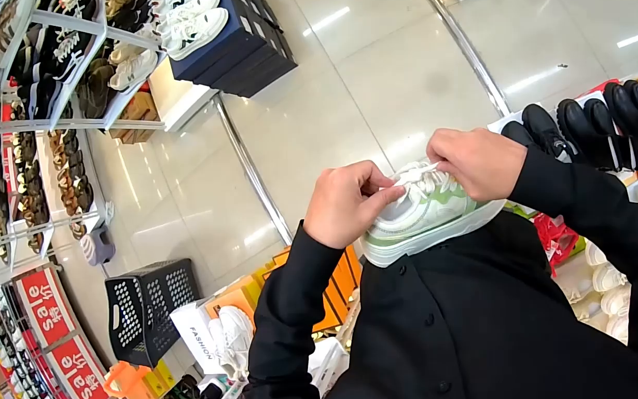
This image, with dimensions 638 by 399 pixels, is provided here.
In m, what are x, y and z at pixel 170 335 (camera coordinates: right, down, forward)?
(-0.806, 0.656, 1.434)

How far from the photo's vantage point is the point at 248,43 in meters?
1.086

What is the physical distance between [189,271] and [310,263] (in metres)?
1.648

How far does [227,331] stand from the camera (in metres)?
1.009

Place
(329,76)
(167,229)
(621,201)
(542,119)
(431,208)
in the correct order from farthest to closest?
(167,229), (329,76), (542,119), (431,208), (621,201)

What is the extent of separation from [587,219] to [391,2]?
136.2 centimetres

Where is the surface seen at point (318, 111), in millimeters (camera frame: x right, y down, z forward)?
(-15, -410, 1467)

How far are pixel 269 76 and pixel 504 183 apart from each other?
1333mm

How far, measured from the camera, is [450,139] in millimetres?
325

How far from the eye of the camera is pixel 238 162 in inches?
64.81

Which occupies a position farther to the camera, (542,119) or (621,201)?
(542,119)

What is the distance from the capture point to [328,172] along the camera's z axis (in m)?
0.343

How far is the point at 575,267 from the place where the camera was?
2.456 feet

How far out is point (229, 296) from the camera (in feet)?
3.782

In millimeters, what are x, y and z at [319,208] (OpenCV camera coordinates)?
(1, 9, 343)

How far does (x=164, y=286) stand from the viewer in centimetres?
146.7

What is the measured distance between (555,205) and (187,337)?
4.451 feet

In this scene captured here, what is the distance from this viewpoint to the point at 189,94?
5.303ft

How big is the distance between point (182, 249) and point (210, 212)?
1.165 feet

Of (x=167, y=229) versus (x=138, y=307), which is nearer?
(x=138, y=307)

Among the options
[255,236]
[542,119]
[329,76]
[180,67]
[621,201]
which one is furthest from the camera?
[255,236]

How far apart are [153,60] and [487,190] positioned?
124.2 cm

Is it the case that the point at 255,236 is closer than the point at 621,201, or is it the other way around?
the point at 621,201
